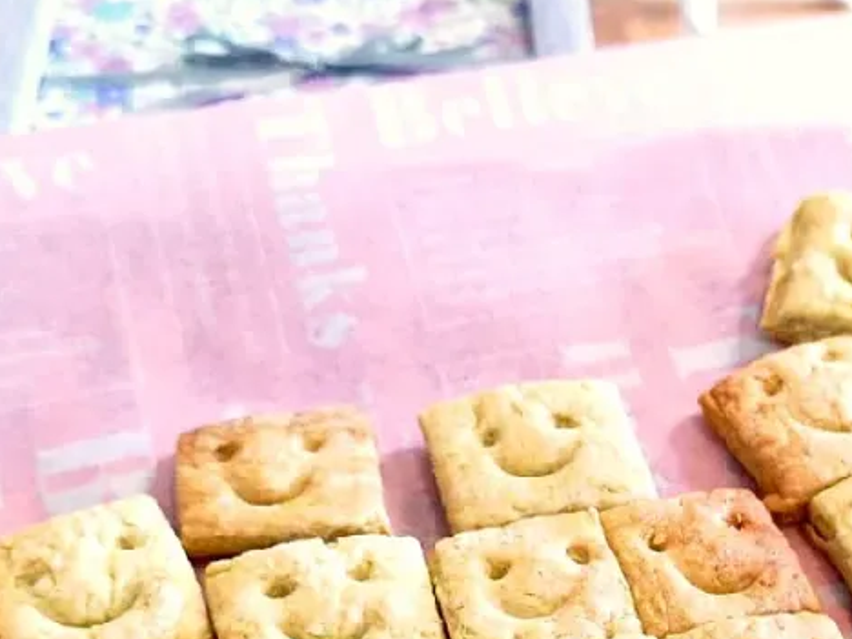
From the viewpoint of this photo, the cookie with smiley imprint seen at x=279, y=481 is 41.0 centimetres away.
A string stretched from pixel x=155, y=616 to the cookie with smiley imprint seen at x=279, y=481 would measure 3.0 centimetres.
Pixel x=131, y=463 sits 42.3 centimetres from the camera.
